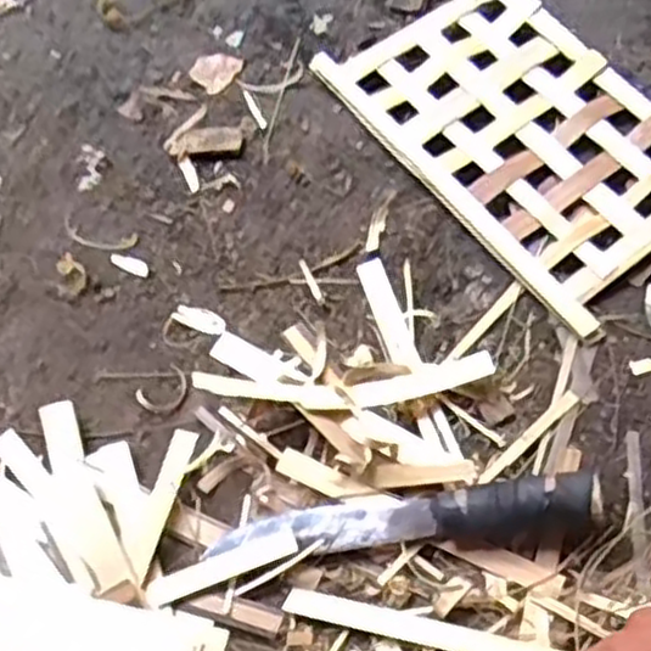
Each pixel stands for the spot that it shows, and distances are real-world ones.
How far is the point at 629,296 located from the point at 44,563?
532 mm

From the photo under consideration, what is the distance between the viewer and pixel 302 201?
0.87 m

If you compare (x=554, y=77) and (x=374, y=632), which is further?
(x=554, y=77)

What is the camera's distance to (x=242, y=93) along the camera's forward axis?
3.093 ft

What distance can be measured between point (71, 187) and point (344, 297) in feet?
0.93

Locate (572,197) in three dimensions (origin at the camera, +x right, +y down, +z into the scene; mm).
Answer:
(231, -119, 824)

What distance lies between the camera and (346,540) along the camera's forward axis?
675 millimetres

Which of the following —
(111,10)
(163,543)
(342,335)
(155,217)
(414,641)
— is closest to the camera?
(414,641)

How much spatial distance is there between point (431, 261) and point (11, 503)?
0.41 meters

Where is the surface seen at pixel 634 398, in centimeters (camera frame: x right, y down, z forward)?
(26.1, 6.0, 71.5)

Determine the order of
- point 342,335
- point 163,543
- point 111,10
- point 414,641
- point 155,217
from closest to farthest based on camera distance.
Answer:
point 414,641 → point 163,543 → point 342,335 → point 155,217 → point 111,10

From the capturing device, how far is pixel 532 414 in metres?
0.72

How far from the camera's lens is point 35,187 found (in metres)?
0.91

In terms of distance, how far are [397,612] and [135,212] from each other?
0.46 m

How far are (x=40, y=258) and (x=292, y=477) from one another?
32.6 centimetres

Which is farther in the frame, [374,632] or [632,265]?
[632,265]

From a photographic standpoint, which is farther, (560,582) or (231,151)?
(231,151)

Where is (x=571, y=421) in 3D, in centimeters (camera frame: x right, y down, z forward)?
(20.5, 7.9, 71.2)

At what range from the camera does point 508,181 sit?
0.84 m

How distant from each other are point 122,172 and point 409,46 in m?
0.31

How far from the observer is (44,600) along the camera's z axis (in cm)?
68.7

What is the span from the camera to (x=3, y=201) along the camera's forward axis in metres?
0.91

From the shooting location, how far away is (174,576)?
679 millimetres
